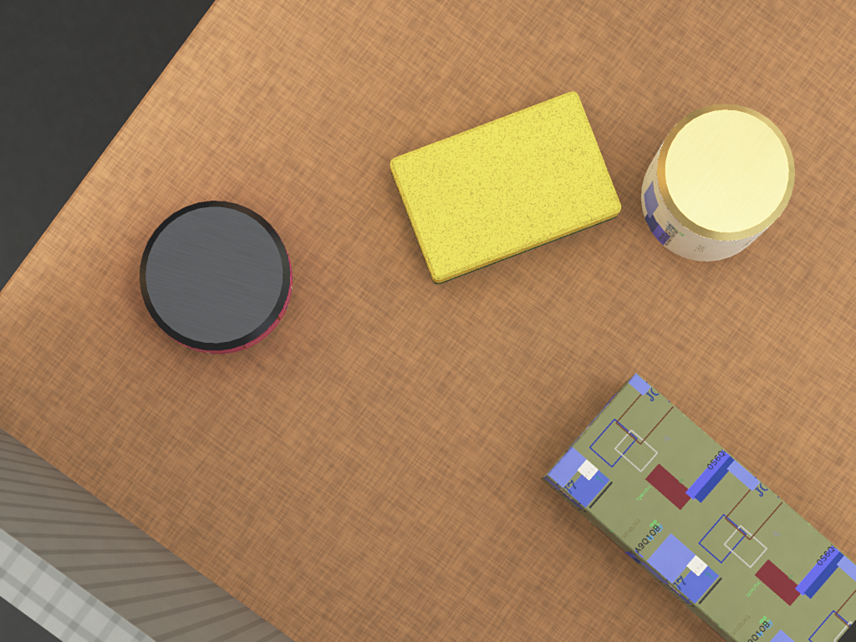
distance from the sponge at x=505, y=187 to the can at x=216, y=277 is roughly 0.17 meters
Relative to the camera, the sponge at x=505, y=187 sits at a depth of 1.47 meters.
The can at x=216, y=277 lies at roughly 1.46 meters from the camera.
